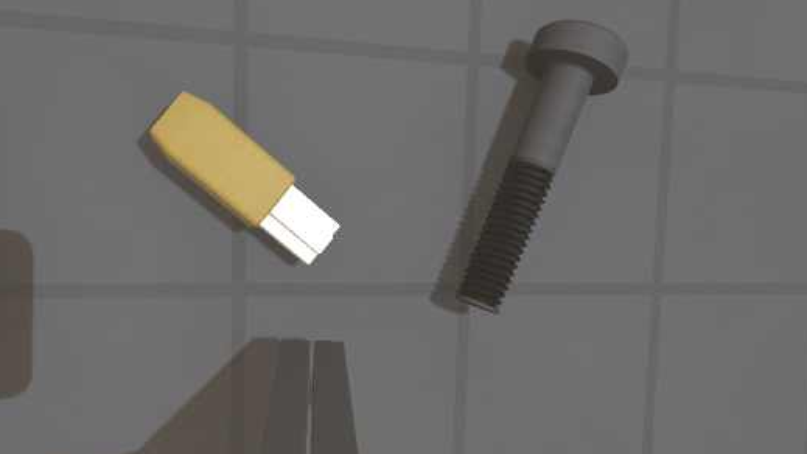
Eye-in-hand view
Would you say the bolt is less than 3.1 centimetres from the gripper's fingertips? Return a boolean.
False
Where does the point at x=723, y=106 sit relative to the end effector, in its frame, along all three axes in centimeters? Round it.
12 centimetres to the right, then 5 centimetres up, then 6 centimetres forward
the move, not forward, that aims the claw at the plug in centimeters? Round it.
2 centimetres to the left, then 4 centimetres up
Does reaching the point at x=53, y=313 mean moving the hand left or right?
Left
